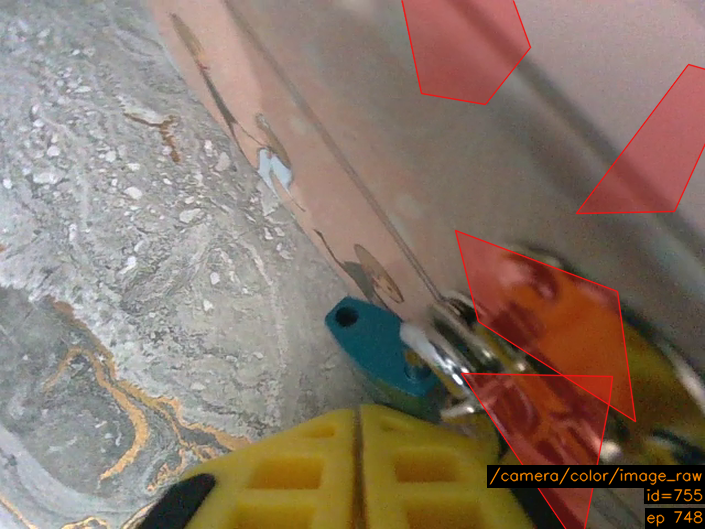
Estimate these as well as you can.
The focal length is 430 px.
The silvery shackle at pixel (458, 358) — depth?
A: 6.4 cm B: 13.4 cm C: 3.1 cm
A
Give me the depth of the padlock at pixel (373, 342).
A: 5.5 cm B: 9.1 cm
B
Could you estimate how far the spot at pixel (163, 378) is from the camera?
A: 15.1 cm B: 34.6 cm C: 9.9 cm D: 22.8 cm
C
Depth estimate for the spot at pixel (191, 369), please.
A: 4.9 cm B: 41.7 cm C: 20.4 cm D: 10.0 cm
D
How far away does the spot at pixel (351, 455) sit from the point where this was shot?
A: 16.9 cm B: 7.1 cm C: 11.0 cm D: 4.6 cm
B
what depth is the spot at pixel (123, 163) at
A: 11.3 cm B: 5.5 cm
A
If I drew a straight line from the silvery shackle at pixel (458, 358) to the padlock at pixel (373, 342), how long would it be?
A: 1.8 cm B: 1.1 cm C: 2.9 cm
C
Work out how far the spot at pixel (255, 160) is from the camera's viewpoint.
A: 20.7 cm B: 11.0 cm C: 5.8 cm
B
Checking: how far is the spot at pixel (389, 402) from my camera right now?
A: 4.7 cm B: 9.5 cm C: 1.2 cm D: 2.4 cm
B
